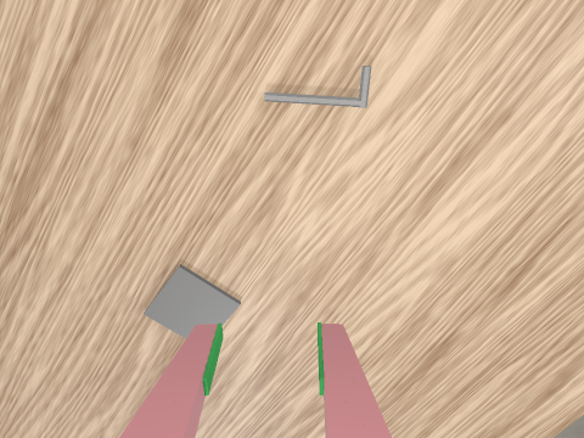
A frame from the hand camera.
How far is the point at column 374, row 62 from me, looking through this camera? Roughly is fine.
32 cm
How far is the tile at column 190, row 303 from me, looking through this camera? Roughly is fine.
41 cm
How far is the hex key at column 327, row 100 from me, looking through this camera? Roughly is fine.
32 cm
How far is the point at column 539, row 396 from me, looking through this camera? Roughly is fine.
45 cm
